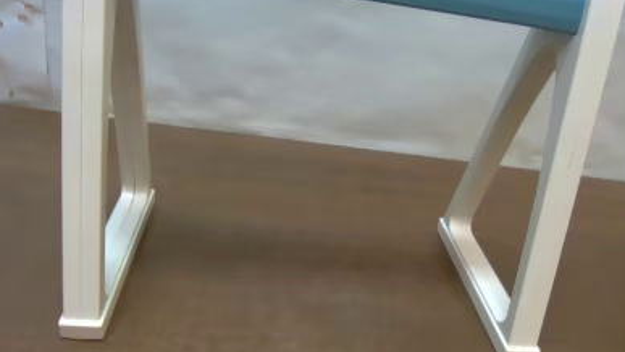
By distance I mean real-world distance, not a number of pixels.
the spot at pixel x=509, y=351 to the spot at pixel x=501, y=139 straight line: 0.16 m
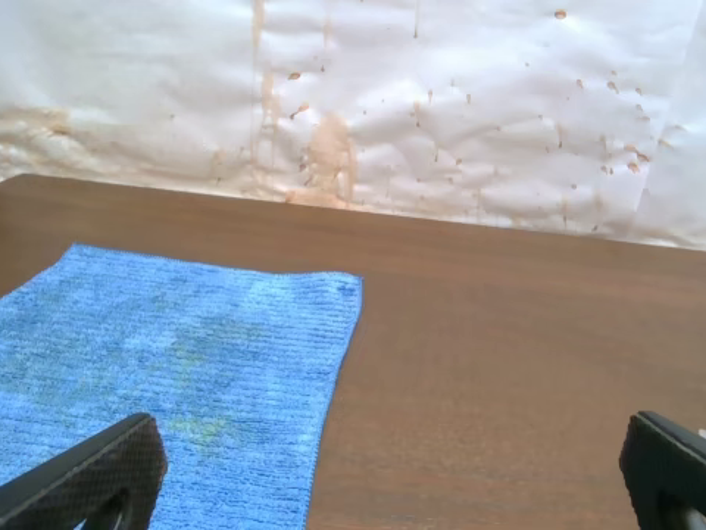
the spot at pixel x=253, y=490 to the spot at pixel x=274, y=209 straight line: 0.40 m
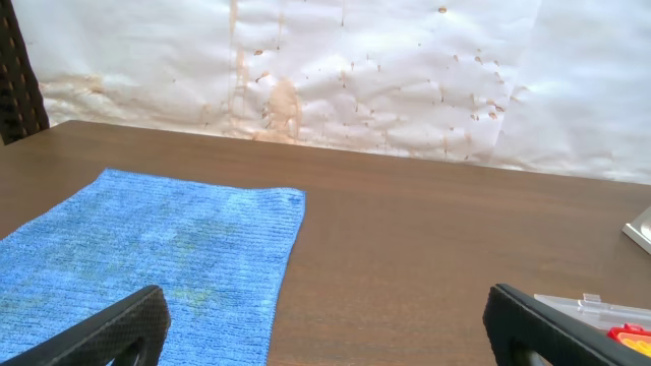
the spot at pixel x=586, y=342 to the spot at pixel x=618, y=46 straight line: 0.67 m
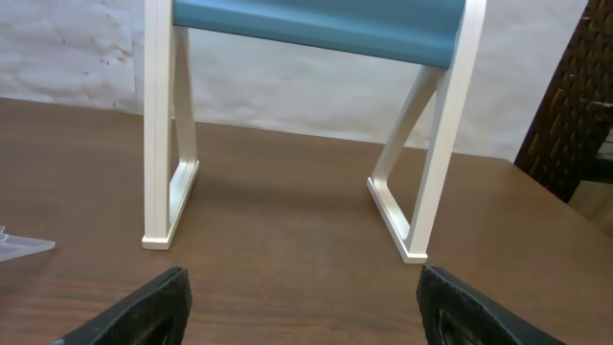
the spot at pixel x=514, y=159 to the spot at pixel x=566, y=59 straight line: 0.23 m
